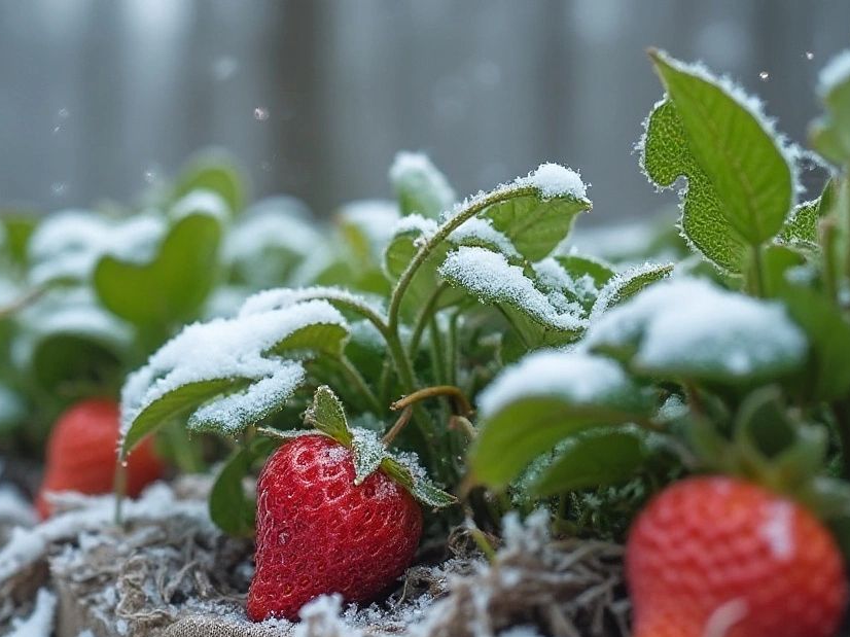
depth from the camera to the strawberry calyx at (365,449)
~25.2 cm

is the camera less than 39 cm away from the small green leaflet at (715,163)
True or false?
true

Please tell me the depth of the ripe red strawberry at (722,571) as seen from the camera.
~19.2 cm

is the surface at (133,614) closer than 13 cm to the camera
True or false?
false

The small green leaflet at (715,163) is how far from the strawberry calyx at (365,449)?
~7.8 cm

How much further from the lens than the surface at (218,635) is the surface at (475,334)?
~4.2 cm

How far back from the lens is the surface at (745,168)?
~22.7 cm

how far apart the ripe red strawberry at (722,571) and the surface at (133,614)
~12.8 cm

